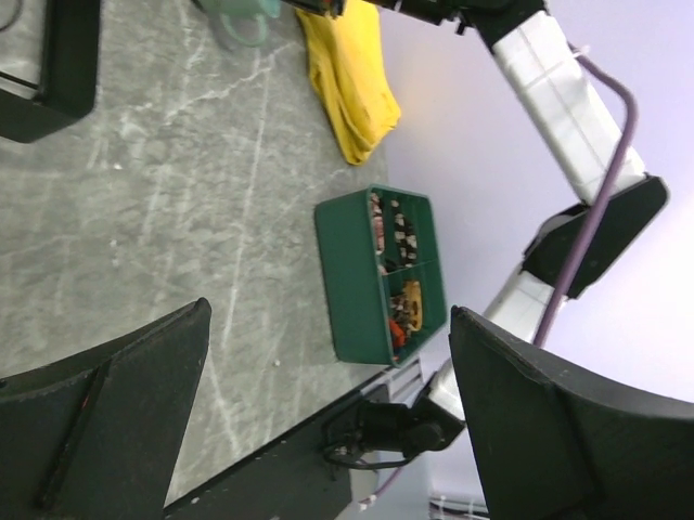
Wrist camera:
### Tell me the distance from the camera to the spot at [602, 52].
70.9 cm

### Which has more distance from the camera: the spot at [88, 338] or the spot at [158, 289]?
The spot at [158, 289]

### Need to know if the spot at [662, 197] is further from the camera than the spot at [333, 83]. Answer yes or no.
No

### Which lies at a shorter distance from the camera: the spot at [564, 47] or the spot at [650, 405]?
The spot at [650, 405]

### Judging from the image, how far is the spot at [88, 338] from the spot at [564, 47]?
44.8 cm

